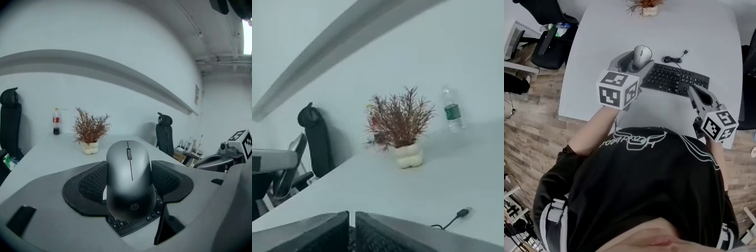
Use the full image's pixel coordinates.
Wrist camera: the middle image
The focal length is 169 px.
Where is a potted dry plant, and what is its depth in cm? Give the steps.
Position in the image: (400, 124)
Edge pixels: (369, 131), (427, 127)
Size in pixels = sqrt((427 - 369)^2 + (131 - 127)^2) = 58 px
Real size: about 19.8 cm
Depth = focal length * real size / size in pixels = 169 * 19.8 / 58 = 57.7 cm
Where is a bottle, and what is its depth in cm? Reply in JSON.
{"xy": [450, 112], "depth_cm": 68.7}
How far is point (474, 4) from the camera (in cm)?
50.6
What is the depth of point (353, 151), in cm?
127.5
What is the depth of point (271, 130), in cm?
223.0
